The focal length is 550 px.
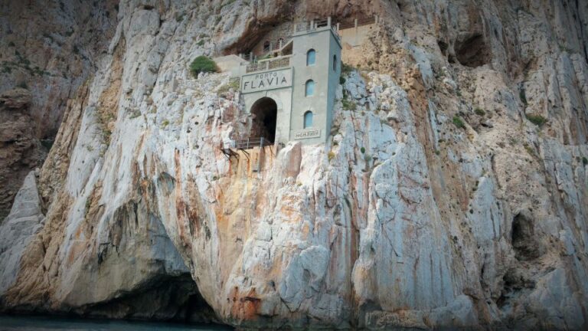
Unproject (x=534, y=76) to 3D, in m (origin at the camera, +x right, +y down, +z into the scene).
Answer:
(18.36, -6.80, 41.88)

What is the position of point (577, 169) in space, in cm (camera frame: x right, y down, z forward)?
(1913, 28, 3703)

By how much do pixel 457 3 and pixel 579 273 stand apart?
21042mm

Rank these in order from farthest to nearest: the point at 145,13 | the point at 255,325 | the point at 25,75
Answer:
the point at 25,75
the point at 145,13
the point at 255,325

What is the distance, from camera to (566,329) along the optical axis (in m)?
28.8

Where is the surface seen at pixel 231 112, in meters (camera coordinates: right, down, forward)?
(-3.64, -3.11, 32.06)

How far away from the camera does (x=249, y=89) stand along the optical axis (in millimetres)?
32844

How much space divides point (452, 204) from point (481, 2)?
62.8 feet

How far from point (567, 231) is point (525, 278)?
439cm

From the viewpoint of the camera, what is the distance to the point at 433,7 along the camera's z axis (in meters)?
39.7

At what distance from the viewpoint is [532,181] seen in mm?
33688

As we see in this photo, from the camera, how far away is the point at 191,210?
3086 centimetres

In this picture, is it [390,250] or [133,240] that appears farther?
[133,240]

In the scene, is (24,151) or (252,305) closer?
(252,305)

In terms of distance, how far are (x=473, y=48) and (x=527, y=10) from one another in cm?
828

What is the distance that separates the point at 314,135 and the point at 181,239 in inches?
383

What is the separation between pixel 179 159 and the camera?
105 feet

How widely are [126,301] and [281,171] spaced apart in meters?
16.0

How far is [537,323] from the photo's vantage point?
2883 cm

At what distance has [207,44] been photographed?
125 ft

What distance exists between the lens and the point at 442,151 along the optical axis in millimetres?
32906

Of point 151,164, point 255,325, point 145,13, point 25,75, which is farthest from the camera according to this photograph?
point 25,75
